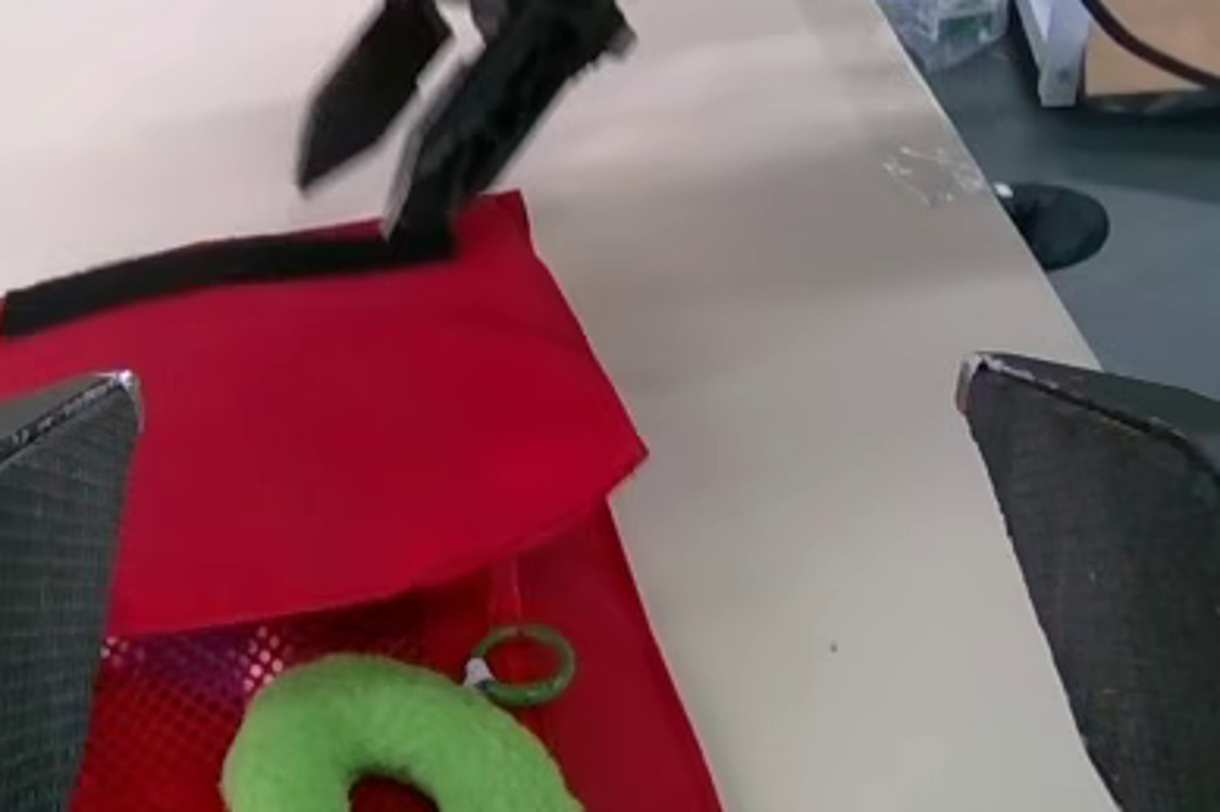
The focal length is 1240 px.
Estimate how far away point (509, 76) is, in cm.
32.4
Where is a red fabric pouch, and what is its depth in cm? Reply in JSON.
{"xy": [315, 528], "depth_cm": 25.0}
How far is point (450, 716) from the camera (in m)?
0.24
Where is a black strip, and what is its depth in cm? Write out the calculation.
Location: (362, 255)
Endpoints: (0, 309), (435, 232)
Apparent span = sqrt((435 - 0)^2 + (309 - 232)^2) = 442 px
Physical span ≈ 11.8 cm
Depth = focal length * physical span / apparent span = 1240 * 11.8 / 442 = 33.1 cm
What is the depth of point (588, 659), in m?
0.27
